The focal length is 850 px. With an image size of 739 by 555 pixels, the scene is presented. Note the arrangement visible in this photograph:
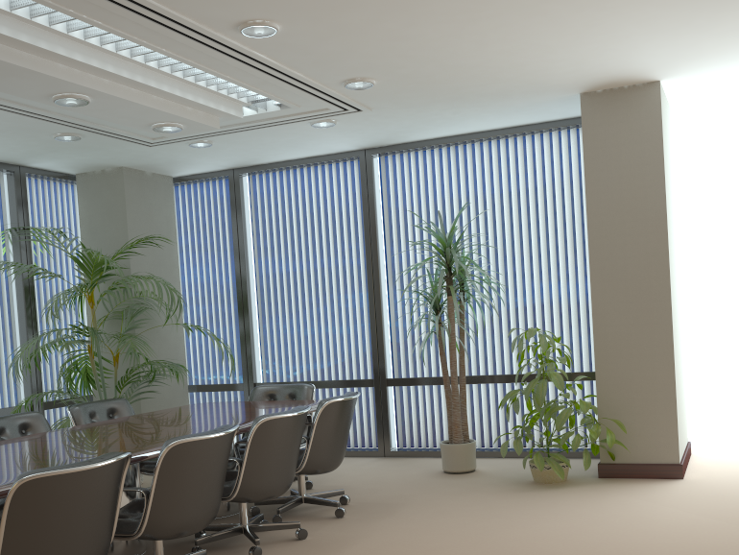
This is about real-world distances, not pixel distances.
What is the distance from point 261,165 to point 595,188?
3.67 meters

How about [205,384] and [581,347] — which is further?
[205,384]

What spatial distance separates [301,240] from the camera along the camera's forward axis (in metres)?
8.84

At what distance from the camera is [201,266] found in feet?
30.8

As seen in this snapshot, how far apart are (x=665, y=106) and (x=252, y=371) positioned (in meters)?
4.76

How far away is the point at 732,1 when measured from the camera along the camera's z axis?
488cm

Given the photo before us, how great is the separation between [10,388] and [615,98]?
19.5 feet

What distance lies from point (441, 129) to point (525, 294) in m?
1.70

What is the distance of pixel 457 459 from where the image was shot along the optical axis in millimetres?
7148

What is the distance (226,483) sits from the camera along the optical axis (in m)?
5.31

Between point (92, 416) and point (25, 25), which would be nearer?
point (25, 25)

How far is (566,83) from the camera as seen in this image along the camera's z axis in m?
6.42

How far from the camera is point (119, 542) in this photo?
16.7 ft

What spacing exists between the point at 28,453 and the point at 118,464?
4.24 feet

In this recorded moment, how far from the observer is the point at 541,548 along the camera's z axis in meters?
4.75

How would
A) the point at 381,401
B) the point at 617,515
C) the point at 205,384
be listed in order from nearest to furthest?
1. the point at 617,515
2. the point at 381,401
3. the point at 205,384

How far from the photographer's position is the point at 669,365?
642 centimetres

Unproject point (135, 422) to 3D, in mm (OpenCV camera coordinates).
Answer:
(-1684, 1042, 6076)

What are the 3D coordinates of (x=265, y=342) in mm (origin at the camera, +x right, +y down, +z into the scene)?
(-1110, 694, 9031)

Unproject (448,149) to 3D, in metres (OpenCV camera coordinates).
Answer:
(0.76, -1.22, 8.23)

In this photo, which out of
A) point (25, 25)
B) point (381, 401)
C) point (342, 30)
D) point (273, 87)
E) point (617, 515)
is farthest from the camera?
point (381, 401)

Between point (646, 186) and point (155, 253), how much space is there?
497cm

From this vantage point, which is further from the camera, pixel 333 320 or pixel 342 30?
pixel 333 320
